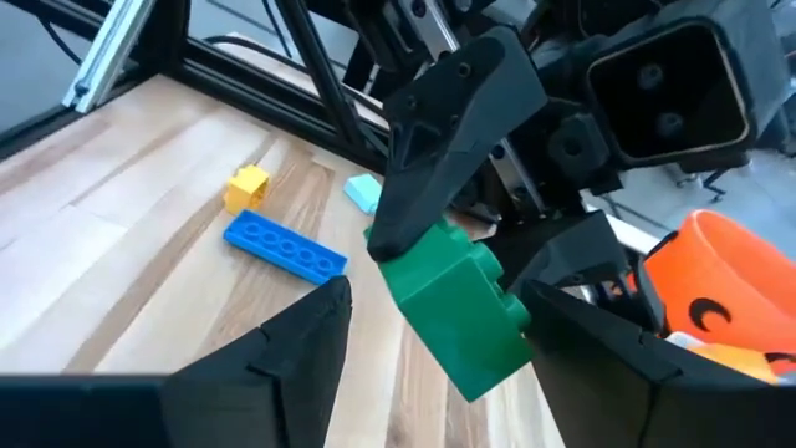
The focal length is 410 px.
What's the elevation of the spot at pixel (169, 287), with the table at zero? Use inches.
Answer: approx. 0.0 in
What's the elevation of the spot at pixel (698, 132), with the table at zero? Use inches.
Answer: approx. 9.5 in
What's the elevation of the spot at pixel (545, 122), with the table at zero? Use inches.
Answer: approx. 8.5 in
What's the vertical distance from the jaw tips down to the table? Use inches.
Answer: approx. 7.4 in
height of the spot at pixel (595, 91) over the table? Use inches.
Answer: approx. 9.2 in
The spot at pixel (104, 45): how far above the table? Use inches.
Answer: approx. 1.7 in
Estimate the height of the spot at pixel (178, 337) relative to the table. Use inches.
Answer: approx. 0.0 in
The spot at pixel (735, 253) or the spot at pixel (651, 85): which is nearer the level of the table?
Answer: the spot at pixel (735, 253)
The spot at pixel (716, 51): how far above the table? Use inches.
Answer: approx. 10.3 in
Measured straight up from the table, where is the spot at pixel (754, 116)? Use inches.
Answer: approx. 10.0 in
